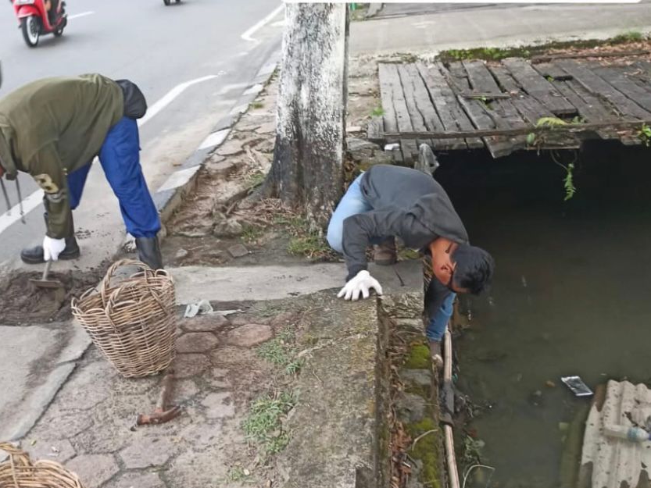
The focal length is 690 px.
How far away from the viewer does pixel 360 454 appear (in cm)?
262

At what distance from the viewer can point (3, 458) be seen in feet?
9.35

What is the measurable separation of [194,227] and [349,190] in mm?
1353

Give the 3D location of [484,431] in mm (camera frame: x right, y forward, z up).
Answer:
(990, 4359, -1172)

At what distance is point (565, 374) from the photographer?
486 centimetres

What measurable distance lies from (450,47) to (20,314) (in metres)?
6.03

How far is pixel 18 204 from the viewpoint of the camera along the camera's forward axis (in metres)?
5.55

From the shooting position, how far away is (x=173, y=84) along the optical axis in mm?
9236

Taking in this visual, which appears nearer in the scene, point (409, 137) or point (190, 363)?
point (190, 363)

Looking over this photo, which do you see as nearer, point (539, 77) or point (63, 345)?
point (63, 345)

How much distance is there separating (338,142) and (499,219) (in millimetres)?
3293

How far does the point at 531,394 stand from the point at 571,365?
482mm

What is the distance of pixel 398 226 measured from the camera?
11.2ft

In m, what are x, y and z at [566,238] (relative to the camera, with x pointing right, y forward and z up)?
(2.34, 6.82, 0.05)

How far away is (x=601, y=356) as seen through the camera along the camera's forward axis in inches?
198

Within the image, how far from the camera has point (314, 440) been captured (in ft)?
8.88

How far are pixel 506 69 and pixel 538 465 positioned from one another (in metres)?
4.51

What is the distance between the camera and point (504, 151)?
515 cm

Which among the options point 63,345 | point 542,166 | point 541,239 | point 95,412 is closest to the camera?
point 95,412

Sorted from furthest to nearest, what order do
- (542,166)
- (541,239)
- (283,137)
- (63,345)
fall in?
1. (542,166)
2. (541,239)
3. (283,137)
4. (63,345)

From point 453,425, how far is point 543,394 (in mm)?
871

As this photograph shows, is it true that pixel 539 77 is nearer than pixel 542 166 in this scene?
Yes

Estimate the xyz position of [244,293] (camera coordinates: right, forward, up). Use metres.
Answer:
(-0.47, 3.94, -0.29)
